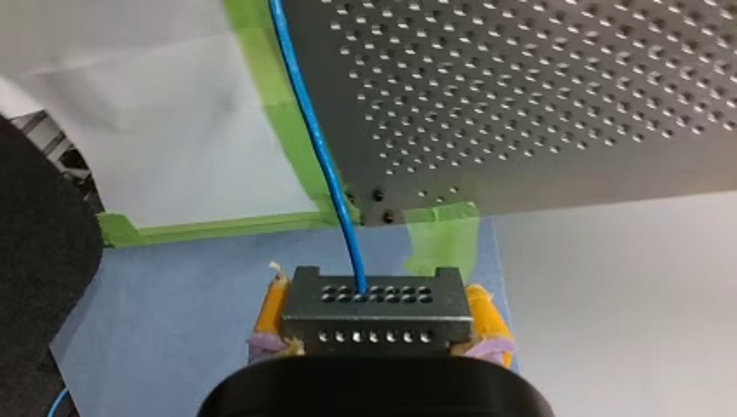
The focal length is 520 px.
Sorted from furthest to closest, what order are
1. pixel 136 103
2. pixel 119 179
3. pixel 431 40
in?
1. pixel 119 179
2. pixel 136 103
3. pixel 431 40

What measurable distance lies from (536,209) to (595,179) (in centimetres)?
5.6

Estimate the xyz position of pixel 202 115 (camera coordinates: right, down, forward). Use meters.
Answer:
(-0.152, -0.098, 0.475)

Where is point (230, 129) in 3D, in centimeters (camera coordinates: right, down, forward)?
(-12.8, -8.5, 47.7)

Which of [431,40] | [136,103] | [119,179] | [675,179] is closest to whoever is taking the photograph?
[431,40]

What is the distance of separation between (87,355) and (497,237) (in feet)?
2.006

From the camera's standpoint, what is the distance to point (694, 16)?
0.334 m

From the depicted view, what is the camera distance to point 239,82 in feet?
1.437

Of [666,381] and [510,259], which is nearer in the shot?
[510,259]

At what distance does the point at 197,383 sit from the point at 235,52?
0.519 meters

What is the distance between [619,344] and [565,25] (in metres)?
0.518

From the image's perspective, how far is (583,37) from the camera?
0.357m

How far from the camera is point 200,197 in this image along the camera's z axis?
0.557 m

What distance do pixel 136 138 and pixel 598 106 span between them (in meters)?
0.424

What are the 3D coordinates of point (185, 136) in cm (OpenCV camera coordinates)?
(-17.7, -8.3, 50.0)

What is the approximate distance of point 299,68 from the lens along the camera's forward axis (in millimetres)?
415

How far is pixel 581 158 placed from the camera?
426 mm

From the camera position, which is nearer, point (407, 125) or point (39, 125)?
point (407, 125)

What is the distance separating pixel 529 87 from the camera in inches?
15.34

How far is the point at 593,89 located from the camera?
1.263 feet

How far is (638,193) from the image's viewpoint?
0.440 m

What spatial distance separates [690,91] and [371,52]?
0.751 feet

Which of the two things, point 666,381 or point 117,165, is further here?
point 666,381
